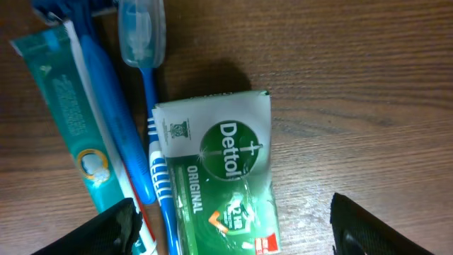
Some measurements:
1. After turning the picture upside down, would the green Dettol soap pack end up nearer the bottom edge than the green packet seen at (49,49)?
no
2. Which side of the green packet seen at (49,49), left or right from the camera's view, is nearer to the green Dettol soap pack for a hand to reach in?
right
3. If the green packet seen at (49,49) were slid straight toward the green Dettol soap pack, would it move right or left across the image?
right
